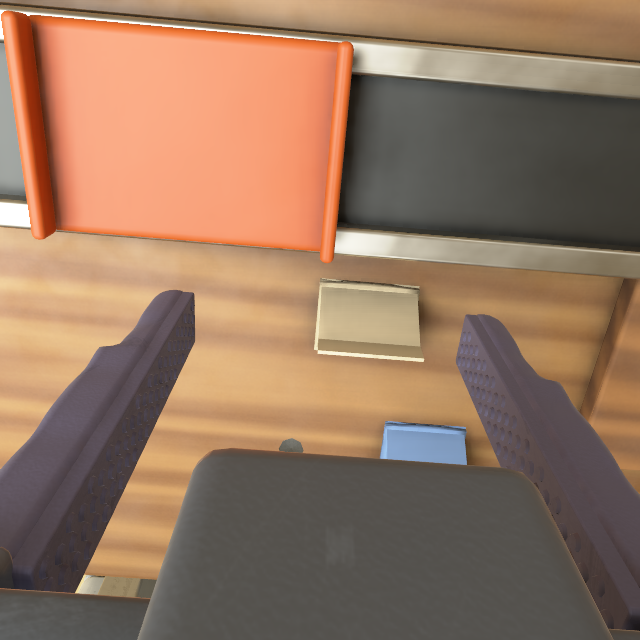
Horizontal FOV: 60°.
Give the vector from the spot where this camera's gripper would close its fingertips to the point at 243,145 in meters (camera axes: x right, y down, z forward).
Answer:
(-0.040, -0.087, 0.098)

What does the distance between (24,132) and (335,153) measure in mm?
142

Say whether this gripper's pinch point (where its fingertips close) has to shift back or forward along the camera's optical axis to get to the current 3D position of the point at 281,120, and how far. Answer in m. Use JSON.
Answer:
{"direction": "forward", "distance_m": 0.093}

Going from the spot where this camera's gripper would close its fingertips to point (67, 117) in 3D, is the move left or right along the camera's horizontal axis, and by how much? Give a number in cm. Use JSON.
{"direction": "left", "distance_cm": 12.3}

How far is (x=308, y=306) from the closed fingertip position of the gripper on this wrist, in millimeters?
171

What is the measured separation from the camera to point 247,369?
1.174ft

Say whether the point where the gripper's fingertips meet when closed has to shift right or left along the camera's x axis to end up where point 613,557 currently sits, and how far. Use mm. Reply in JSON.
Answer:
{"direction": "right", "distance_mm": 42}

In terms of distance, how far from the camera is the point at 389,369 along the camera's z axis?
14.04 inches

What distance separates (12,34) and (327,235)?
0.160m

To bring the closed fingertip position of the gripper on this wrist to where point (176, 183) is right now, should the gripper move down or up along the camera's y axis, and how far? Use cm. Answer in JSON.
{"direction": "up", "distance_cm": 7.0}

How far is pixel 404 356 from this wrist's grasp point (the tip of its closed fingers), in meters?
0.137

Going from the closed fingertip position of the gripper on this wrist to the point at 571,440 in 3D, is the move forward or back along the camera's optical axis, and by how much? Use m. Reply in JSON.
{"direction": "back", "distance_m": 0.060}

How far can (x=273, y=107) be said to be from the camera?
259mm

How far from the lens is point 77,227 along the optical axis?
0.285m

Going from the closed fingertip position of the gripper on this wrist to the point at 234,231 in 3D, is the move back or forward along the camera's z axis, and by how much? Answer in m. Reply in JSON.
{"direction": "forward", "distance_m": 0.116}

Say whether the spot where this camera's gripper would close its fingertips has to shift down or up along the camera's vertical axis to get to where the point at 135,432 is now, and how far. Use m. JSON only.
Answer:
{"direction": "down", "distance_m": 0.021}

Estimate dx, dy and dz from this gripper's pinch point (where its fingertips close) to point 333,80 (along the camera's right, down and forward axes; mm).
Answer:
(4, -113, 85)

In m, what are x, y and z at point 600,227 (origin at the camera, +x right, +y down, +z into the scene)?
(0.155, -0.051, 0.303)

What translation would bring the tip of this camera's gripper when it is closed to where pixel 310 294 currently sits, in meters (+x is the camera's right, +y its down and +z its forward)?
(-0.008, -0.018, 0.167)

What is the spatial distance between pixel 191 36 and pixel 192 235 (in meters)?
0.092
